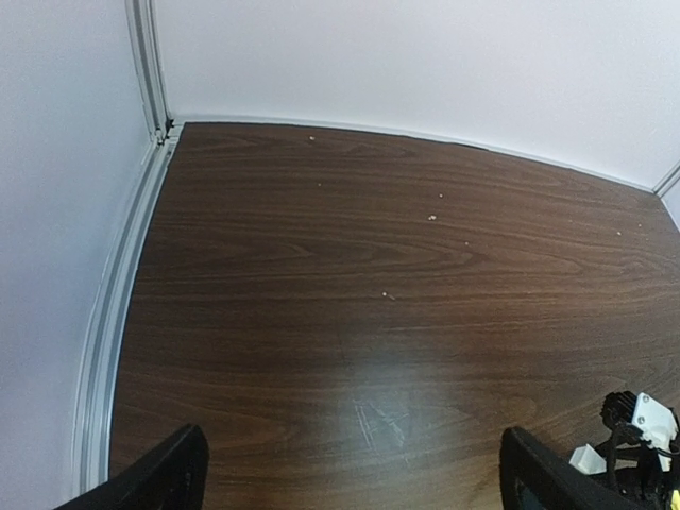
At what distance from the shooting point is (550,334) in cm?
39.8

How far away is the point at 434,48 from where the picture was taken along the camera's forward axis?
1.474 feet

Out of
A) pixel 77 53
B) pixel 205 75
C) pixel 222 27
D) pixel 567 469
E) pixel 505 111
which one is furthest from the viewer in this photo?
pixel 505 111

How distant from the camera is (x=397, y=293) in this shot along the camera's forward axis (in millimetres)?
391

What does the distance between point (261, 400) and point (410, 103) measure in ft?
1.55

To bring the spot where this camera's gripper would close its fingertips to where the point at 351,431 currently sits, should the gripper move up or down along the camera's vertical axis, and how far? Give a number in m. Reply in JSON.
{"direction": "down", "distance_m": 0.099}

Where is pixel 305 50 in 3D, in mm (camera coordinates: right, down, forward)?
(-62, -305, 443)

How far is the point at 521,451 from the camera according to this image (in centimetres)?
7.8

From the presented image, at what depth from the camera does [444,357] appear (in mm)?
359

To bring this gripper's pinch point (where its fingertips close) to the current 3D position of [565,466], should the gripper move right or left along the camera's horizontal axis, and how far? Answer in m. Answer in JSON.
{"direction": "right", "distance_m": 0.049}

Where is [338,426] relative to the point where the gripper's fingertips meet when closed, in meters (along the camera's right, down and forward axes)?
(-0.011, 0.094, 0.211)

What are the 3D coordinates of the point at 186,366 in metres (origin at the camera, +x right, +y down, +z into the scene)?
(-0.154, 0.095, 0.306)

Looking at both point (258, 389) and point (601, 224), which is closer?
point (258, 389)

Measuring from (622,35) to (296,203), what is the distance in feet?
2.01

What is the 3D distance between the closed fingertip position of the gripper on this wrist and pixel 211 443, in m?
0.24

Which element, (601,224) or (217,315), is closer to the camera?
(217,315)

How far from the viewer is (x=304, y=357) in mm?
334

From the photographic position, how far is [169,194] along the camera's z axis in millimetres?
408

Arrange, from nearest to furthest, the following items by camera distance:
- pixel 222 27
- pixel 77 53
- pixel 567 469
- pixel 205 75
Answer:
pixel 567 469
pixel 77 53
pixel 222 27
pixel 205 75

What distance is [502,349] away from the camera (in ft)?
1.24

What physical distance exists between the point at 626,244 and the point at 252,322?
65.7cm

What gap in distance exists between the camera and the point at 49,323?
9.71 inches

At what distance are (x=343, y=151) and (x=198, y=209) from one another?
224 mm

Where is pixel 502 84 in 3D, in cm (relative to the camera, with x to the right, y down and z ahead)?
(25.0, -29.5, 49.7)

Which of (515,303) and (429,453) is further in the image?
(515,303)

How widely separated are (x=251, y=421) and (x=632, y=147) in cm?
88.3

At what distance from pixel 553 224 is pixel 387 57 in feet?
1.20
